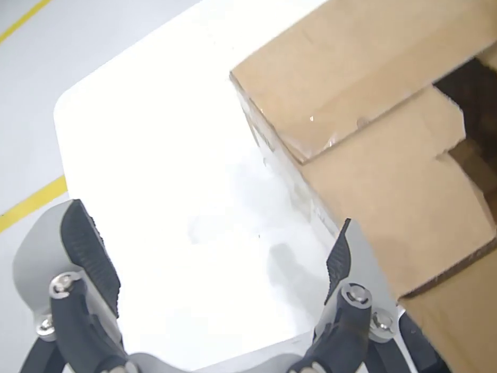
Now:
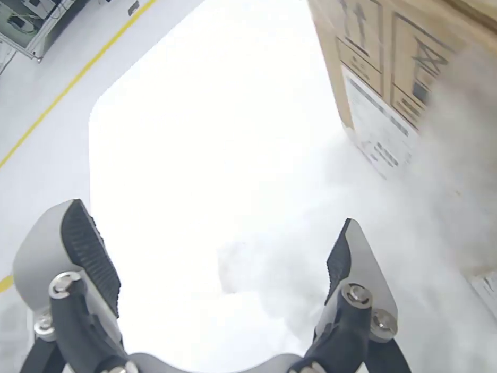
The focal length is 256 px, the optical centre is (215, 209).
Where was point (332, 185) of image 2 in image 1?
[251, 176]
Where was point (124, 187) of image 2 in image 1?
[101, 174]
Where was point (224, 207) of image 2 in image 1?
[186, 189]
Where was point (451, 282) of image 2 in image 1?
[306, 225]
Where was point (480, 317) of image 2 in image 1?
[319, 240]
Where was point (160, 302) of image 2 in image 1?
[142, 255]
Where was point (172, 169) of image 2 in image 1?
[144, 161]
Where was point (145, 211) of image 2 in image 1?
[124, 193]
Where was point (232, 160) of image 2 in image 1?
[190, 157]
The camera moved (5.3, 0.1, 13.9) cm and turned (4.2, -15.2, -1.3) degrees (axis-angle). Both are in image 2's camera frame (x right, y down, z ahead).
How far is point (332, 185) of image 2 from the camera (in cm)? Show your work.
In image 1: (251, 176)
Lens distortion: small
Without the rotation = (251, 176) rotated by (-4.2, 15.2, 1.3) degrees = (325, 195)
Shift in y = 195 - 185 = 10 px
Pixels from centre = 195 - 209 = -14 px
Depth = (focal length · move down - pixels from centre · move ahead) / shift = (256 · 0.1 - (-14) · 13.9) / 10 = (25.6 - (-194.6)) / 10 = 220.2 / 10 = 22.0 cm
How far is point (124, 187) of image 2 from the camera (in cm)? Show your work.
In image 1: (101, 174)
Lens distortion: small
Without the rotation = (101, 174) rotated by (-4.2, 15.2, 1.3) degrees = (176, 193)
Shift in x = 176 - 124 = 52 px
Pixels from centre = 176 - 215 = -39 px
Depth = (focal length · move right - pixels from centre · move ahead) / shift = (256 · 5.3 - (-39) · 13.9) / 52 = (1356.8 - (-542.1)) / 52 = 1898.9 / 52 = 36.5 cm
